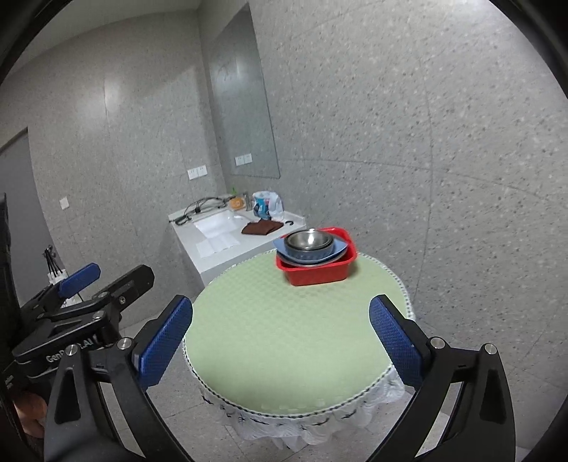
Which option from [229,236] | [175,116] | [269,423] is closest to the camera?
[269,423]

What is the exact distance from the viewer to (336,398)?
0.291m

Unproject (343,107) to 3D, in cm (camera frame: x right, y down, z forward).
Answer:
(23.6, -48.0, 69.5)

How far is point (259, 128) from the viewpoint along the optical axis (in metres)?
1.189

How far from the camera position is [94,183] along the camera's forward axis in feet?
4.207

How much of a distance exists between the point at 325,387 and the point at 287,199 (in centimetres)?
101.9

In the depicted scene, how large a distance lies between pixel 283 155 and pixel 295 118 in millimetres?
219

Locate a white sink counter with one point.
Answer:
(227, 235)

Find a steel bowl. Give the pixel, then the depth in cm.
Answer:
(310, 241), 65.7 cm

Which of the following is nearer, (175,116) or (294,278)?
(294,278)

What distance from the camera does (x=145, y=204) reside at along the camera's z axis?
63.30 inches

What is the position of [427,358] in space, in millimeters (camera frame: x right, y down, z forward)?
(63, 52, 67)

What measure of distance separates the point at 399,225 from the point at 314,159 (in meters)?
0.472

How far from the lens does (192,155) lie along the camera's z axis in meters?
1.744

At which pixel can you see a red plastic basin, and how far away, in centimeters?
[318,274], 54.8 centimeters

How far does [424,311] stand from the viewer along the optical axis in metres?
0.682

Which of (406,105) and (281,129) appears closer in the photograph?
(406,105)

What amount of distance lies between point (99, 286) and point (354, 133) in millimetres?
2235

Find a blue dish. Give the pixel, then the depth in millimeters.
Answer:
(339,247), 568 millimeters

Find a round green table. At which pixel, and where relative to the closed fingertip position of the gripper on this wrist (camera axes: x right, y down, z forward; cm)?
(291, 327), offset (2.5, 17.1, 33.8)

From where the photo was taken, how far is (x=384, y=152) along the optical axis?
636mm

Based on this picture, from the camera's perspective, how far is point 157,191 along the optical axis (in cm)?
165.0
